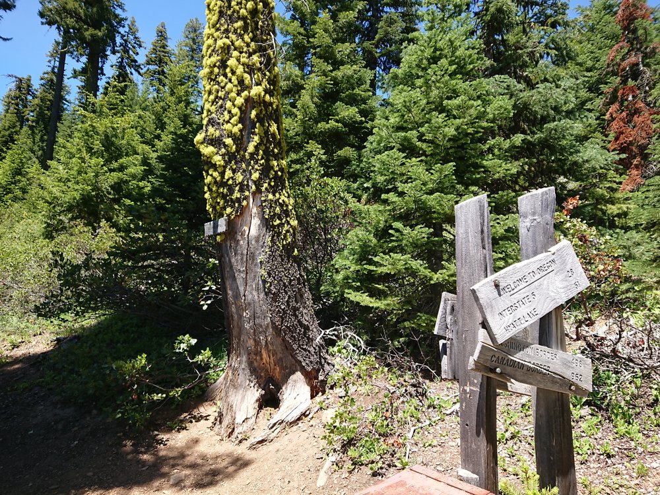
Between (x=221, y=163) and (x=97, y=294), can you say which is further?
(x=97, y=294)

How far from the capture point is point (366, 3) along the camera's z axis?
45.5 ft

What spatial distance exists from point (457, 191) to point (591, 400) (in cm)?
296

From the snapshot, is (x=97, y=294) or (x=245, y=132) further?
(x=97, y=294)

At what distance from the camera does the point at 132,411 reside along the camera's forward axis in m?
5.20

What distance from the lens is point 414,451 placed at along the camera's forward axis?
3.92m

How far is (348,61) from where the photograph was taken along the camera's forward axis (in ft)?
39.1

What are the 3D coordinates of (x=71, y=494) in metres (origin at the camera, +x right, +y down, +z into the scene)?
(-2.67, 2.55, 4.07)

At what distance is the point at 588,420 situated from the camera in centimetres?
415

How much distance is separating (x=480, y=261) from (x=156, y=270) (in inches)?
244

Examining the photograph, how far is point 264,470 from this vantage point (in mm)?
4234

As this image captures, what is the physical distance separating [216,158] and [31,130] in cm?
3667

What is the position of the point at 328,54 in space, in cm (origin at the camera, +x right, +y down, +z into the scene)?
(-5, -571, 1167)

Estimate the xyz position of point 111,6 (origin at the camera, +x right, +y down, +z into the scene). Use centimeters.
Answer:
(-1046, -1150, 1884)

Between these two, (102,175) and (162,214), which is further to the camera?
(102,175)

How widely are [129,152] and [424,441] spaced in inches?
579

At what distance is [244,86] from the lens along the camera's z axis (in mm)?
4852

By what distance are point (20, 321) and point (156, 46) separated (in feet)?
77.2

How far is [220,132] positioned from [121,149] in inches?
456

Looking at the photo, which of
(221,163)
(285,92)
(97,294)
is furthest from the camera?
(285,92)

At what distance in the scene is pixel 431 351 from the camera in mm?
5816

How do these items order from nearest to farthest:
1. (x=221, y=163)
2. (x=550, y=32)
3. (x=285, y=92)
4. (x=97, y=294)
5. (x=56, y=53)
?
(x=221, y=163) < (x=97, y=294) < (x=550, y=32) < (x=285, y=92) < (x=56, y=53)

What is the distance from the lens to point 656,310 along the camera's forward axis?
198 inches
